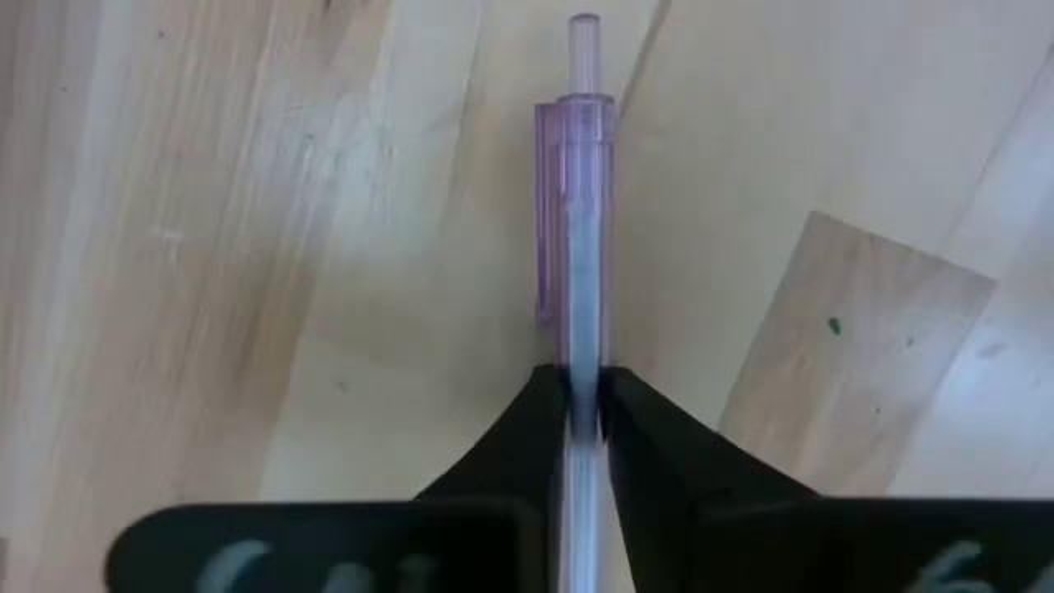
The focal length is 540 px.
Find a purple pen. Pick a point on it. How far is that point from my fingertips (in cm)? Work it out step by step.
Where the fingertips would meet: pixel (581, 394), depth: about 11.0 cm
Purple pen: pixel (572, 121), depth: about 8.3 cm
Ahead = object depth - fingertip depth = 8.3 - 11.0 = -2.7 cm
Right of the fingertips: about -0.4 cm
Down from the fingertips: about -4.7 cm
Straight-line distance = sqrt(ahead^2 + right^2 + down^2) = sqrt((-2.7)^2 + (-0.4)^2 + (-4.7)^2) = 5.4 cm
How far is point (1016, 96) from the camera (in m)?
0.09
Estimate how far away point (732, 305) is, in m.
0.10
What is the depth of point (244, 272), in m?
0.09
